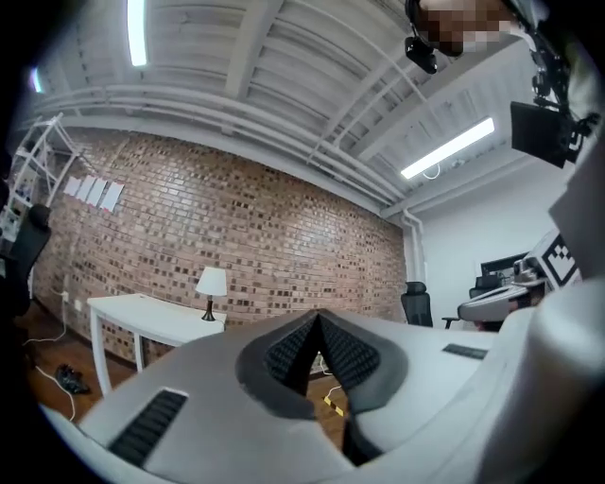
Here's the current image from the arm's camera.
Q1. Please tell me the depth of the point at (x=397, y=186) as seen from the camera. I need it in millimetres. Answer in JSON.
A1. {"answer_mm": 2388}

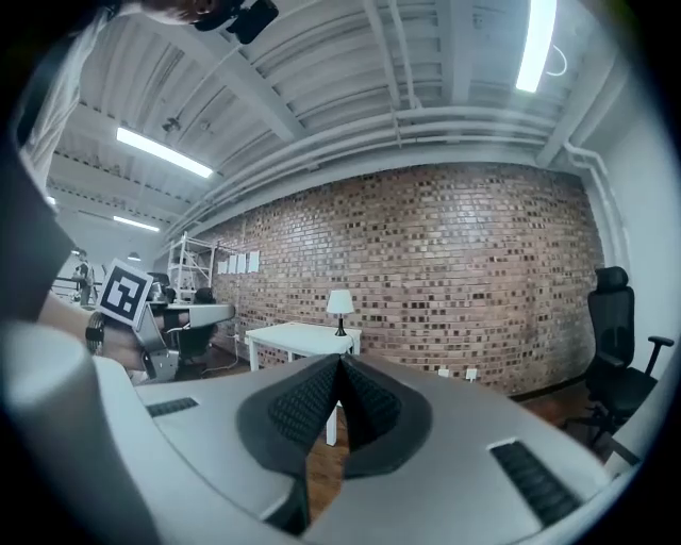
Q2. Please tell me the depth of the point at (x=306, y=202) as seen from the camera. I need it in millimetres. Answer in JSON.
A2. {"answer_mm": 1824}

